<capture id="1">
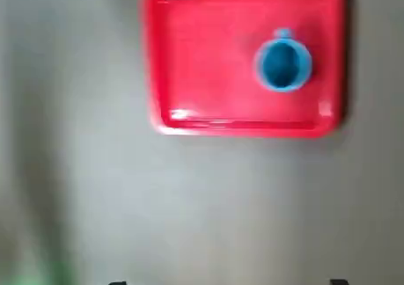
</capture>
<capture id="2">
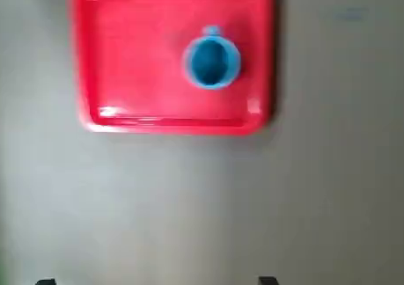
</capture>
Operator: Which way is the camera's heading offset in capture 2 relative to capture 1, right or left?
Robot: right
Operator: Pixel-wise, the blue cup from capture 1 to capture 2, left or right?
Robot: left
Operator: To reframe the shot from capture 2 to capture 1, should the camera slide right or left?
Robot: left
